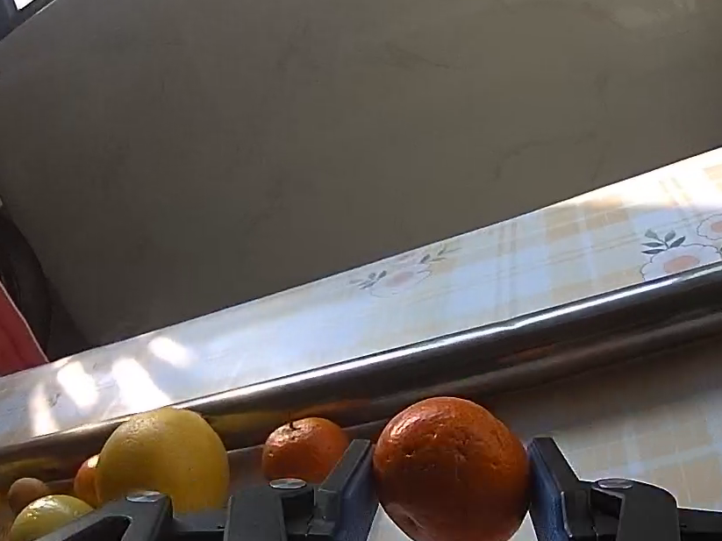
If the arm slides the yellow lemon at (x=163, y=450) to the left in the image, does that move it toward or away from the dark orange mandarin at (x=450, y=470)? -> away from
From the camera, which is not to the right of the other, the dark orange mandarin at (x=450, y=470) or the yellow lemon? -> the yellow lemon
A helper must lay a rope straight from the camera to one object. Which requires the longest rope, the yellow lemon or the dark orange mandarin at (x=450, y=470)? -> the yellow lemon
